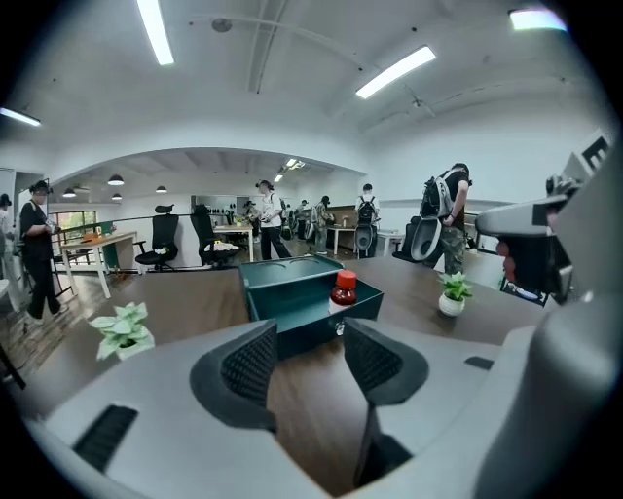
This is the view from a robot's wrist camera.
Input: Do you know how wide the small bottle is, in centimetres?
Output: My estimate is 4.1 centimeters.
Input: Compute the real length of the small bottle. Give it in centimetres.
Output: I'd put the small bottle at 6.4 centimeters.
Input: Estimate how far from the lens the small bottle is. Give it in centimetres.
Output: About 23.2 centimeters from the camera.
